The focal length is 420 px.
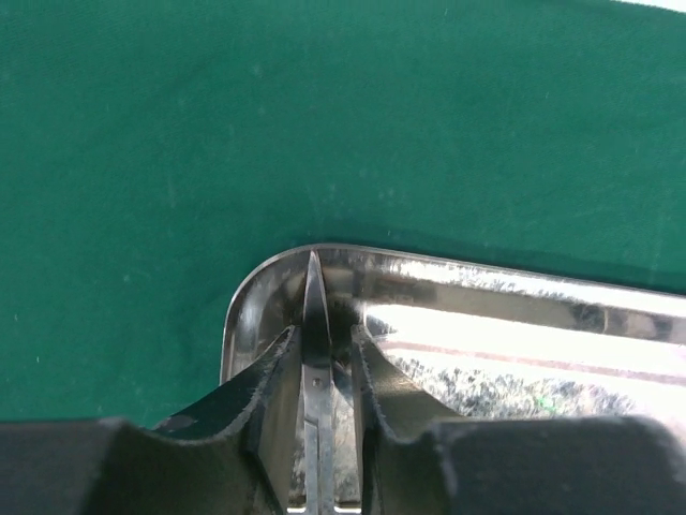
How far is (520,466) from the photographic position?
0.103 feet

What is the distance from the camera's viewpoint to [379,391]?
0.285 feet

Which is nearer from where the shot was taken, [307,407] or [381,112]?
[381,112]

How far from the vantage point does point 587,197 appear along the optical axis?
14.2 cm

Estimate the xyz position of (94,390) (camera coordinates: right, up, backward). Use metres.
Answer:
(-0.095, -0.048, -0.154)

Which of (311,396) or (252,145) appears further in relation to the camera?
(311,396)

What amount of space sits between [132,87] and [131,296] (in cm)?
6.8

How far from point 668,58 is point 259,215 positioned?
13.9 centimetres

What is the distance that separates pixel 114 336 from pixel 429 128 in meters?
0.130

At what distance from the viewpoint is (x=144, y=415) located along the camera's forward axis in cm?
15.8

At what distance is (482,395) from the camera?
0.527 ft

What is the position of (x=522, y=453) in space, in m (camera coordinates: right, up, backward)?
(0.013, -0.015, -0.032)

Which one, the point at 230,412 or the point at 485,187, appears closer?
the point at 230,412

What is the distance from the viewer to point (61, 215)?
0.443 feet

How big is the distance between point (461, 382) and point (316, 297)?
6.5cm

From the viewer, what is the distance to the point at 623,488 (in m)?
0.030

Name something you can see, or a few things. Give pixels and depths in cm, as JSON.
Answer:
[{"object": "tray", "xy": [482, 288], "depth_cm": 14.7}, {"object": "pointed instrument", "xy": [312, 290], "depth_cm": 14.3}]

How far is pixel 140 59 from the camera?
12.3 cm
